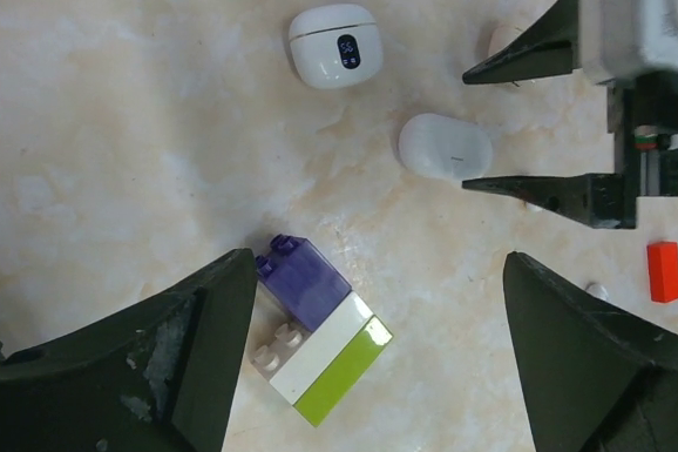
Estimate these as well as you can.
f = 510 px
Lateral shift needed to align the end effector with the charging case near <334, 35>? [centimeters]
2.2 centimeters left
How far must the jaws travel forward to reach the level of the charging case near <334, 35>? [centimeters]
roughly 16.6 centimeters
